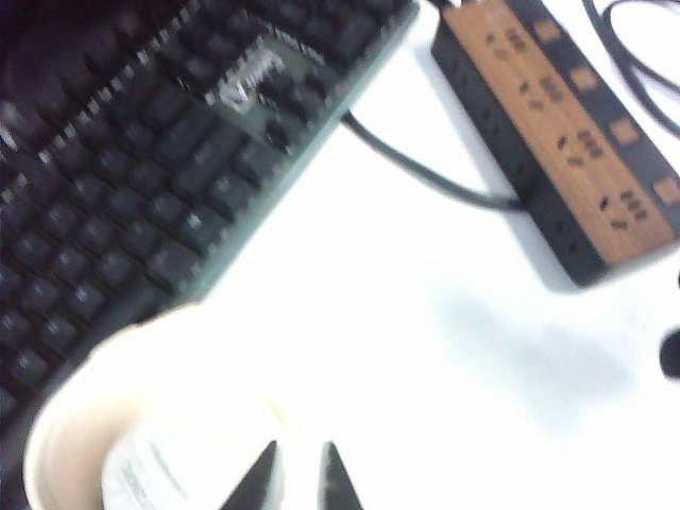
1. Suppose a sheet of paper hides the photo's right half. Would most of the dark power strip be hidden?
yes
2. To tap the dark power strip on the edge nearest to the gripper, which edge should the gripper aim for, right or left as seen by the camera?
left
